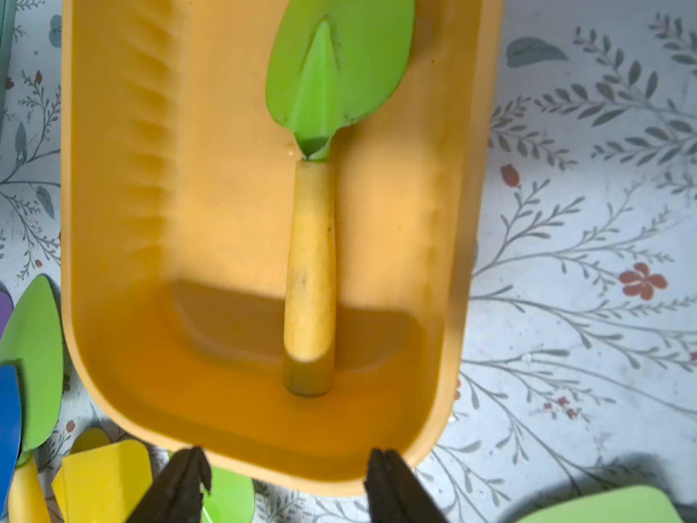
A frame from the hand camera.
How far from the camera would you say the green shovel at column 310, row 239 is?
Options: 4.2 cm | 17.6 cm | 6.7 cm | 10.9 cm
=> 17.6 cm
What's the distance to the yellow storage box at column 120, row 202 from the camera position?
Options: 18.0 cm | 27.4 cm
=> 18.0 cm
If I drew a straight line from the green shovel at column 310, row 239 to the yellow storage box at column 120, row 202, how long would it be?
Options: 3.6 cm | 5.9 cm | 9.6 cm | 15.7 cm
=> 9.6 cm
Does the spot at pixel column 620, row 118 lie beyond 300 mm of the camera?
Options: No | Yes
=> No
